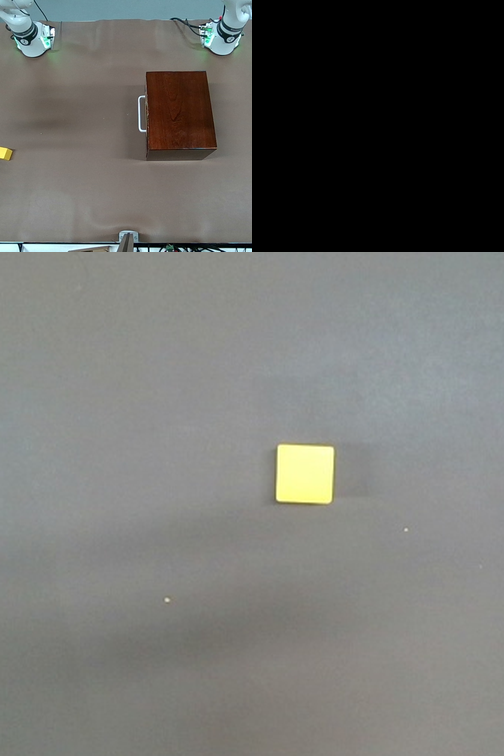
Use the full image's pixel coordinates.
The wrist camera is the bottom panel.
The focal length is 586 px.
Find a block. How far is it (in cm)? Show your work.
Position in the image: (305, 473)
Endpoints: (275, 473), (335, 473)
Size in pixels = 335 - 275 = 60 px
True size ~ 5.3 cm
Distance from the camera = focal length * true size / size in pixels = 586 * 5.3 / 60 = 51.8 cm
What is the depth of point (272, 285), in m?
0.52
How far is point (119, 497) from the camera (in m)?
0.57
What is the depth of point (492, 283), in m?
0.52
